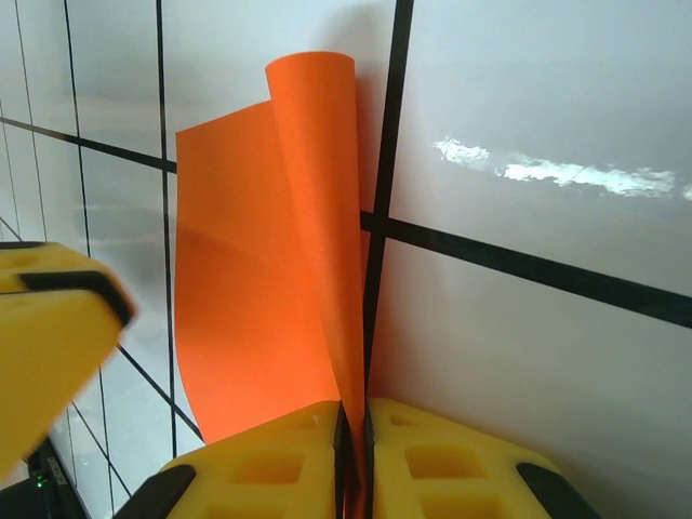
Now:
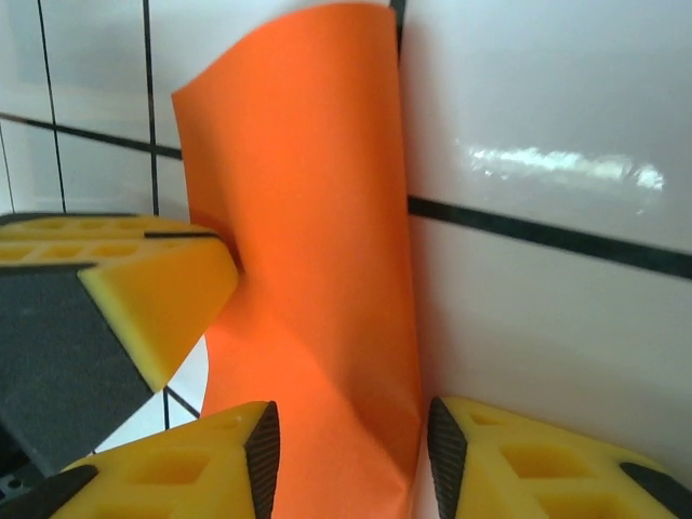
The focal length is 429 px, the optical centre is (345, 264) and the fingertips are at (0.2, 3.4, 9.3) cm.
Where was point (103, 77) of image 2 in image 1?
[122, 90]
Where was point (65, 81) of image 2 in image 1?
[89, 92]
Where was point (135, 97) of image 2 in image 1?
[151, 110]
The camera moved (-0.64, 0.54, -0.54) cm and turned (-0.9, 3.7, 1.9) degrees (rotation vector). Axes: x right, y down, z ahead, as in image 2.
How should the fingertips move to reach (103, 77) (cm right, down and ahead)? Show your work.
In image 1: (122, 90)
Lens distortion: small
With the camera's turn undone = (122, 90) rotated by (0.9, -3.7, -1.9) degrees = (78, 84)
Parallax in x = 78 − 103 = -25 px
Pixels from centre = 78 − 345 = -267 px
Depth = (focal length × move right − pixels from centre × move ahead) ÷ parallax = (429 × (-0.64) − (-267) × (-0.54)) ÷ (-25) = (-274.56 − 144.18) ÷ (-25) = -418.74 ÷ (-25) = 16.7 cm
Right of the camera = (x − centre x) × depth ÷ focal length = (103 − 345) × 16.7 ÷ 429 = -9.4 cm
Down from the camera = (y − centre y) × depth ÷ focal length = (77 − 264) × 16.7 ÷ 429 = -7.3 cm
From the fingertips = (right, down, depth) − fingertips = (-9.4, -7.3, 16.7) − (0.2, 3.4, 9.3) = (-9.6, -10.7, 7.4) cm
Between the fingers? no
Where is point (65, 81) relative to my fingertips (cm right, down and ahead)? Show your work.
In image 1: (89, 92)
Lens distortion: small
With the camera's turn undone = (89, 92) rotated by (0.9, -3.7, -1.9) degrees = (42, 86)
Parallax in x = 42 − 65 = -23 px
Pixels from centre = 42 − 345 = -303 px
Depth = (focal length × move right − pixels from centre × move ahead) ÷ parallax = (429 × (-0.64) − (-303) × (-0.54)) ÷ (-23) = (-274.56 − 163.62) ÷ (-23) = -438.18 ÷ (-23) = 19.1 cm
Right of the camera ≈ -12.7 cm
Down from the camera ≈ -8.2 cm
From the fingertips = (right, down, depth) − fingertips = (-12.7, -8.2, 19.1) − (0.2, 3.4, 9.3) = (-12.9, -11.6, 9.8) cm
Between the fingers? no
